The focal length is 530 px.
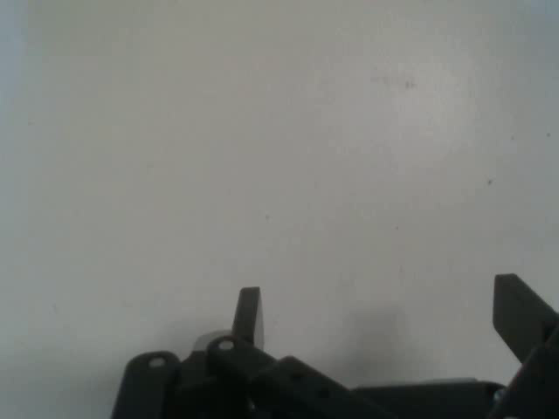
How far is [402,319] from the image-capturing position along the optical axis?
273mm

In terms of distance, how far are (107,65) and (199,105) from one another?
0.166ft

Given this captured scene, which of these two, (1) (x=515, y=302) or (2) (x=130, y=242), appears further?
(2) (x=130, y=242)

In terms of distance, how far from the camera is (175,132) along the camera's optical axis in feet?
0.892

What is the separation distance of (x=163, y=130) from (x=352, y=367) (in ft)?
0.510

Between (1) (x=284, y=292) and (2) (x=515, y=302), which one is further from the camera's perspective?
(1) (x=284, y=292)

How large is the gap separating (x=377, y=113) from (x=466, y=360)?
5.31 inches

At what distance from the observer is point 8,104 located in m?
0.270

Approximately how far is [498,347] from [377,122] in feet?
0.432

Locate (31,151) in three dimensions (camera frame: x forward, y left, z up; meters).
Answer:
(0.270, 0.126, 0.029)

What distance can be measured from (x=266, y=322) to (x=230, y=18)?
15.8 centimetres

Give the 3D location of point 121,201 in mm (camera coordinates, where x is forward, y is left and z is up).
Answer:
(271, 81, 4)

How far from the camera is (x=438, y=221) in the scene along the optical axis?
27.4cm

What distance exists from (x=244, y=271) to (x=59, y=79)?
13.5cm

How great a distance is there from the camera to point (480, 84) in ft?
0.904

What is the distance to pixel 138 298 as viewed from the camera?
0.887 ft

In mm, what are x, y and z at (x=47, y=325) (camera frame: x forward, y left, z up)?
(269, 117, -59)

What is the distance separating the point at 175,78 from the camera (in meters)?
0.272

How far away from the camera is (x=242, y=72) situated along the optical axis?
27.3 centimetres

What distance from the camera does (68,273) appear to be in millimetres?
269

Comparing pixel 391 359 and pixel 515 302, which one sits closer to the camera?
pixel 515 302
